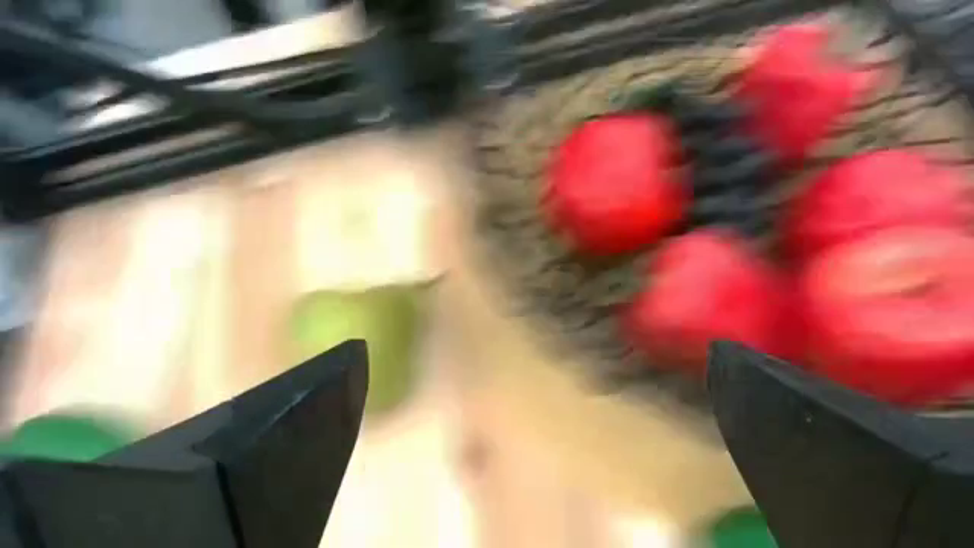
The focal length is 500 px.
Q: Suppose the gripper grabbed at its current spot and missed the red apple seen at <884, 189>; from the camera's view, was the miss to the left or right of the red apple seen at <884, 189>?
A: left
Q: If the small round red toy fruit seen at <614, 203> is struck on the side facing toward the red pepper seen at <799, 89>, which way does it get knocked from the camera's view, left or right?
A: left
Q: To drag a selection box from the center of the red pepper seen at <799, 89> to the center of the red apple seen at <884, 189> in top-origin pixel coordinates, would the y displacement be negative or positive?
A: positive
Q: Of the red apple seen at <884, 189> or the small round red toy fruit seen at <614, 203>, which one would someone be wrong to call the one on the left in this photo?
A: the red apple
